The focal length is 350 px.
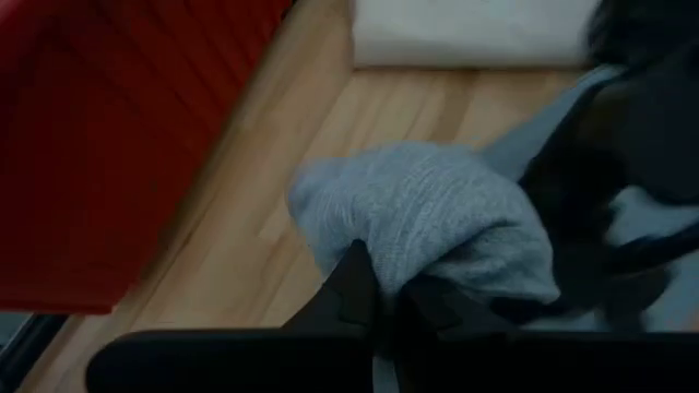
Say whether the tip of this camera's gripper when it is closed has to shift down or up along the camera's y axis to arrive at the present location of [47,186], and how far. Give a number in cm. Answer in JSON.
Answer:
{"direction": "up", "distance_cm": 2.8}

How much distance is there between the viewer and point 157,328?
0.346m

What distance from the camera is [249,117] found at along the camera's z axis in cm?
42.8

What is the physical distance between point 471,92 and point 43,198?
0.403 metres

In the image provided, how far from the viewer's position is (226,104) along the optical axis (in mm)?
372

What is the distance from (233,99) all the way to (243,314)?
22.4cm

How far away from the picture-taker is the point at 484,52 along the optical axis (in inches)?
15.48

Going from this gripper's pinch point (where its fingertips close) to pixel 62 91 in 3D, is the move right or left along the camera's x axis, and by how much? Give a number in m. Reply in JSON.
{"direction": "left", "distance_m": 0.180}

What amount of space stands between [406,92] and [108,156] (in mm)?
309

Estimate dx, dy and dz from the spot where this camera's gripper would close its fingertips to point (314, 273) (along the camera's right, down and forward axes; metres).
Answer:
(-0.048, 0.054, 0.243)

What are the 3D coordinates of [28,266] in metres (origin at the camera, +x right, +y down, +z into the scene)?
(-0.204, 0.042, 0.221)

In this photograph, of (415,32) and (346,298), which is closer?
(346,298)

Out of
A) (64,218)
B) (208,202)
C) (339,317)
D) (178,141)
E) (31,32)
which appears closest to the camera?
(339,317)

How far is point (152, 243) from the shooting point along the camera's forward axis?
326 millimetres

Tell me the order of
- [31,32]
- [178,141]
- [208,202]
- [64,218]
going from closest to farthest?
[31,32] → [64,218] → [178,141] → [208,202]

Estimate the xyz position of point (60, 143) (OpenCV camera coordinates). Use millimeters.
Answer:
(-178, -35, 214)

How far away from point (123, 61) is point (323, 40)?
0.909 ft

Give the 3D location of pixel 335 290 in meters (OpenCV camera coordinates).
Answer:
(-0.003, 0.019, 0.072)

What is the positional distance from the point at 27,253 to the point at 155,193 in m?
0.105

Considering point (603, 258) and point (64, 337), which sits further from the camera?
point (64, 337)

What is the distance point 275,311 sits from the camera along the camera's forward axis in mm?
342

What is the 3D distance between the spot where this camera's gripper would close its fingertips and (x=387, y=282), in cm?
2.1

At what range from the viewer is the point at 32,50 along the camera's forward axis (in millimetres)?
183

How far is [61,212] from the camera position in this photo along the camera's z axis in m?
0.228

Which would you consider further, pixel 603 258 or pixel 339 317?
pixel 603 258

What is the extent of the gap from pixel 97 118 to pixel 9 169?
0.191 feet

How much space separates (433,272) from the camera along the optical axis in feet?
0.281
